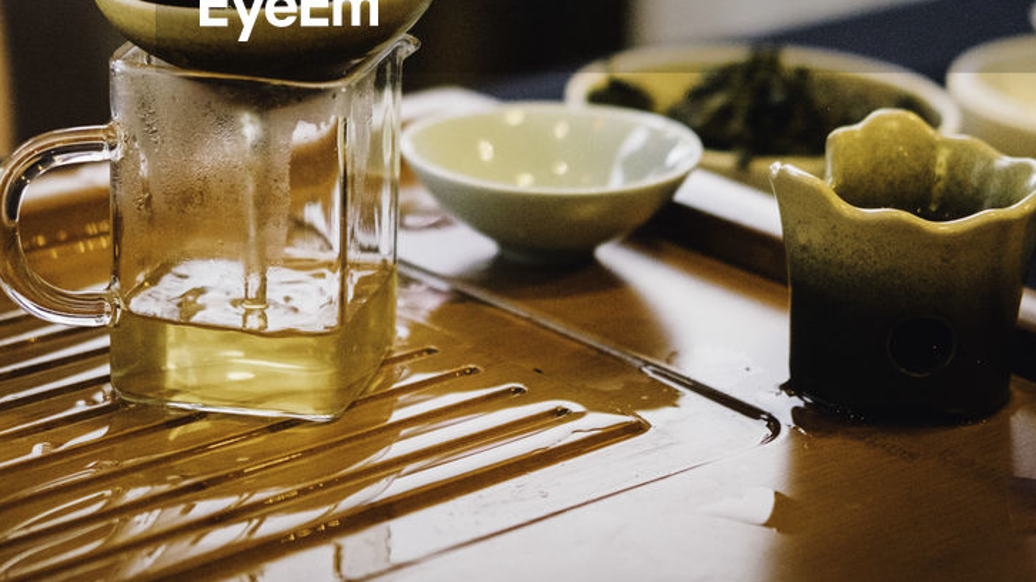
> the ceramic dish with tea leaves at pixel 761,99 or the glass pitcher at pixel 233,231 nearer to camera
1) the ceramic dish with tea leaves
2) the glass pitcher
2) the glass pitcher
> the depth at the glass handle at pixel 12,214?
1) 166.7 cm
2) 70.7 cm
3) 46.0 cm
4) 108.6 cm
2) 70.7 cm
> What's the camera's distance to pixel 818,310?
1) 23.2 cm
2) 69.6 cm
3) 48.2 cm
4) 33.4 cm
2) 69.6 cm
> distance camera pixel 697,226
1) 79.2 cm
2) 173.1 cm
1) 79.2 cm
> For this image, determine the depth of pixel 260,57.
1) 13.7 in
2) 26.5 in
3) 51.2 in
2) 26.5 in
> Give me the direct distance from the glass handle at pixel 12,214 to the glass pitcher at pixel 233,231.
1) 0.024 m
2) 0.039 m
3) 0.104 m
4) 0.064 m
4) 0.064 m
